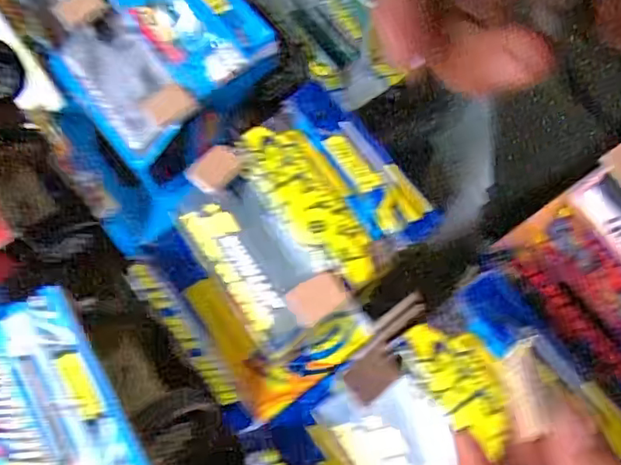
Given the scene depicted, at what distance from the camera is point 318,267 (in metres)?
0.278

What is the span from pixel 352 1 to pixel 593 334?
241 mm

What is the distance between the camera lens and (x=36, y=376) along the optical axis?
26.3 centimetres

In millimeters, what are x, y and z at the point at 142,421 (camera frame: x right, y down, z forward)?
(-85, 95, 293)

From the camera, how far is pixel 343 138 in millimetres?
295

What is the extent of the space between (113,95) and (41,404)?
17.2 centimetres

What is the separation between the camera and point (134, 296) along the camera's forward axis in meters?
0.324

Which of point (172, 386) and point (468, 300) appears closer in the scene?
point (468, 300)

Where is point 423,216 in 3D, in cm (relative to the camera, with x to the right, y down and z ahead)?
(5.4, -0.8, 28.0)

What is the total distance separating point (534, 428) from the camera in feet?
0.562

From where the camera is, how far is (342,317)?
1.149 feet

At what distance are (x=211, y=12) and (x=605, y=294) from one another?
272 mm

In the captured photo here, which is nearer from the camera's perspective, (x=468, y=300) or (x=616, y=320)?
(x=468, y=300)

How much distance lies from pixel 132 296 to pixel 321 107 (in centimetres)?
14.7

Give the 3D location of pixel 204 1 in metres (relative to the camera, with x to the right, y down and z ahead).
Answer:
(-0.060, -0.130, 0.323)

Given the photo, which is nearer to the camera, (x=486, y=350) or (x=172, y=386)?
(x=486, y=350)

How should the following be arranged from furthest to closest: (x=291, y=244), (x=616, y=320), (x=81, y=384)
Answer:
(x=616, y=320) > (x=291, y=244) > (x=81, y=384)

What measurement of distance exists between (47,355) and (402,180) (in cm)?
18.3

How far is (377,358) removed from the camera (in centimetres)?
26.5

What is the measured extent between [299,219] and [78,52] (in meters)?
0.175

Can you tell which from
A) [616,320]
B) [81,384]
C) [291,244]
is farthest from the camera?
[616,320]

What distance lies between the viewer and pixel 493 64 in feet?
0.478

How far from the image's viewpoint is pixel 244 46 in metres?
0.311
